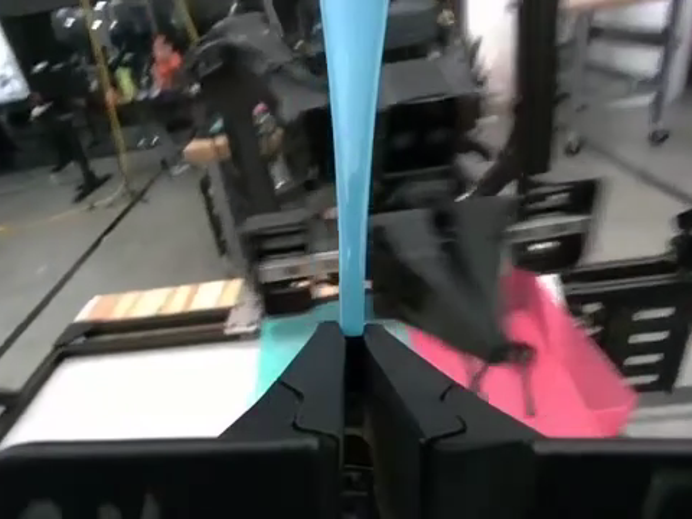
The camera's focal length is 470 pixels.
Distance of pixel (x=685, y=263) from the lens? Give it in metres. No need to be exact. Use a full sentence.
Relative to the camera, pixel (x=685, y=263) sits at a depth of 0.69 m.

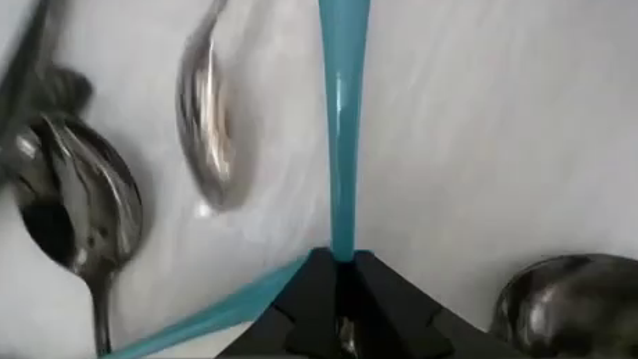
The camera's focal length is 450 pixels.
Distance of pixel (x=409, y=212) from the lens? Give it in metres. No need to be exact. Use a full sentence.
Relative to the camera, pixel (x=409, y=212) sits at a depth of 0.15 m.

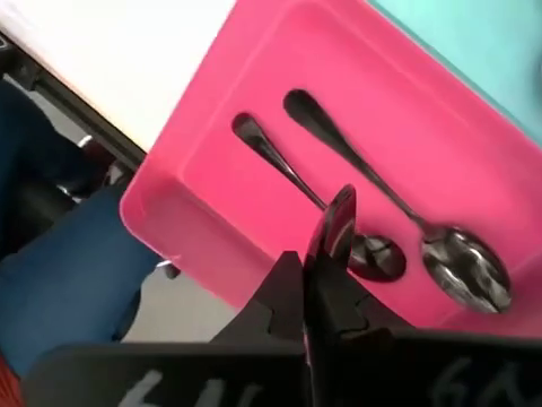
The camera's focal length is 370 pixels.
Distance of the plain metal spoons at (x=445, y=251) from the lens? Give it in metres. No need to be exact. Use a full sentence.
Relative to the camera, the plain metal spoons at (x=445, y=251) sits at a depth of 0.26 m.

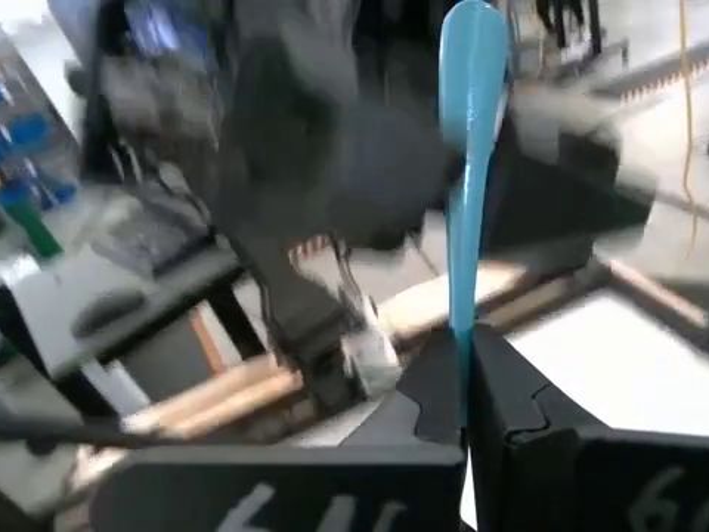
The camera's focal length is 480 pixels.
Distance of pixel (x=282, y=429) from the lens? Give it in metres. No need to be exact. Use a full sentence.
Relative to the camera, pixel (x=282, y=429) sits at a depth of 0.58 m.

